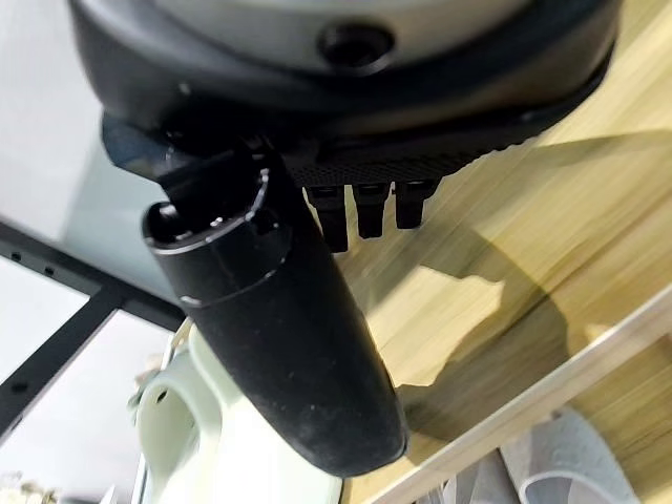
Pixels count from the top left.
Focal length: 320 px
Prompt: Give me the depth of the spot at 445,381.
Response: 11.3 cm.

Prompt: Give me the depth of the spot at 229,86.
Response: 4.6 cm.

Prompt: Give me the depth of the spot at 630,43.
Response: 10.0 cm.

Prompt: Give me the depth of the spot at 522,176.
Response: 11.9 cm.

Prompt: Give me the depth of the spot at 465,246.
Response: 13.0 cm.

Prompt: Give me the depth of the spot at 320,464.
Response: 8.0 cm.

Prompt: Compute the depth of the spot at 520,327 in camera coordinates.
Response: 9.9 cm.

